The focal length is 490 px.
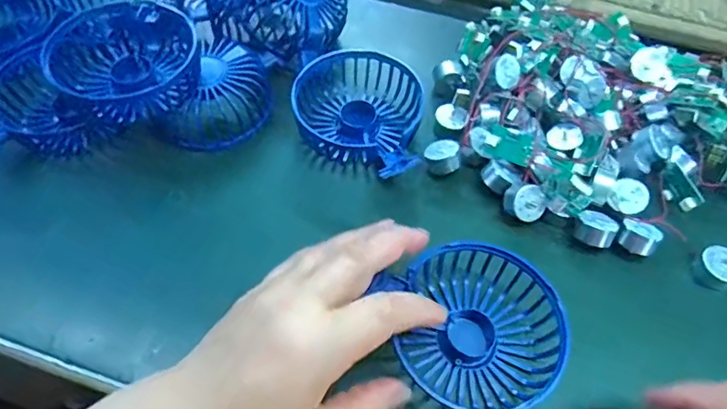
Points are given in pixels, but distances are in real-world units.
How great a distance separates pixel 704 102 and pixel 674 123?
0.02 m

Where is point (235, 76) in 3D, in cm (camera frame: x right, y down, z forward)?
(-9.0, -9.0, 34.3)

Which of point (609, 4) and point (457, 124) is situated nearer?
point (457, 124)

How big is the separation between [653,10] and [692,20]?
31 mm

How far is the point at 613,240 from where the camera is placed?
0.30m

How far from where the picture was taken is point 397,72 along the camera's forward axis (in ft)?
1.18

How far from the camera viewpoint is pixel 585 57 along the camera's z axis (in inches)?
13.96

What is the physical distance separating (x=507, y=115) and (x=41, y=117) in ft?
1.07

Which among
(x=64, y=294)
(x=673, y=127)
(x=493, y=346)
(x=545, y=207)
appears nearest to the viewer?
(x=493, y=346)

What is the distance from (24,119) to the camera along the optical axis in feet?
1.13

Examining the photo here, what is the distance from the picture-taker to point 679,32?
0.40 m

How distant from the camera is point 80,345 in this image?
400mm

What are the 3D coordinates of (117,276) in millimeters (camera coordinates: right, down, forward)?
(-201, 59, 400)

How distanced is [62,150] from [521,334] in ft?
1.05

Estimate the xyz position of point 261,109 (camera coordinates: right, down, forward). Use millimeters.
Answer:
(-75, -69, 357)

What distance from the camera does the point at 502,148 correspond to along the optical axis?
1.047ft

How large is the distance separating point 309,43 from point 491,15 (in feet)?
0.52

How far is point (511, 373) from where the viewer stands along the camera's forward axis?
10.34 inches

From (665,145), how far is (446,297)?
0.605 feet

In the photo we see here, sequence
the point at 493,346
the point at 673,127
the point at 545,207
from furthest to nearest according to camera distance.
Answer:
the point at 673,127
the point at 545,207
the point at 493,346

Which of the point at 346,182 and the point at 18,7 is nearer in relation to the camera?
the point at 346,182

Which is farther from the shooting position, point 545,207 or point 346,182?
point 346,182

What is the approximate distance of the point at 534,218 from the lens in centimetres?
31.0
